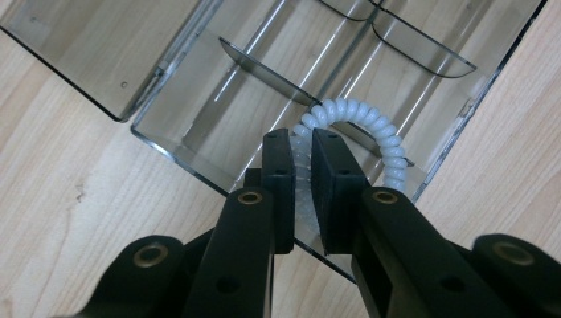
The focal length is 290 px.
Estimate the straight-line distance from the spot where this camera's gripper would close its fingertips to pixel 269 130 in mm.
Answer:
65

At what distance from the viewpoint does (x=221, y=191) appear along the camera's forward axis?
0.127 meters

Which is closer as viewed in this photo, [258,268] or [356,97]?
[258,268]

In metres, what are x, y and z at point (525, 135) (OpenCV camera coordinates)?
(0.146, -0.014, 0.170)

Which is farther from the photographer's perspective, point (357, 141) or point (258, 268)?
point (357, 141)

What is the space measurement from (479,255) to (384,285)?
0.072ft

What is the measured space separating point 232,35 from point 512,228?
0.203m

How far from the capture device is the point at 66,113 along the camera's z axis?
0.572 feet

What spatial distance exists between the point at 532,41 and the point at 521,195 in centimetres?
9.2

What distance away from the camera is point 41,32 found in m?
0.175

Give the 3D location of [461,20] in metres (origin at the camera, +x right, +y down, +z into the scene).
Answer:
(0.109, -0.084, 0.172)

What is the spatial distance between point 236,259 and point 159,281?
0.047ft

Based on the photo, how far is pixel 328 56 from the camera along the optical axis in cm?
17.2

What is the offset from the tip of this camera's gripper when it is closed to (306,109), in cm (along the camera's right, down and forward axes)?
(0.5, -3.1, 5.7)

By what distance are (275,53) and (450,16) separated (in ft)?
0.354

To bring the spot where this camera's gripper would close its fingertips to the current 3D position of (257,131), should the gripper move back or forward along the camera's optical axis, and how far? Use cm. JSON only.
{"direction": "forward", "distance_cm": 6.0}

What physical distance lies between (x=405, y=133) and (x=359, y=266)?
0.378ft

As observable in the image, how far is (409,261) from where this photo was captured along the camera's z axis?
5.5 centimetres

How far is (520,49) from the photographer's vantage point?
0.561 ft

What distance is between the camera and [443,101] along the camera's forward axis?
0.559ft

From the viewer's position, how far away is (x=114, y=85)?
173 mm

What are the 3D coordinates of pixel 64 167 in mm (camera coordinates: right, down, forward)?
(-132, 5, 173)

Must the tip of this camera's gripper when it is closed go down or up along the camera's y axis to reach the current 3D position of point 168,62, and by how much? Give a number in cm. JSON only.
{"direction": "up", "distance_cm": 4.5}

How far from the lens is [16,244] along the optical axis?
0.172m
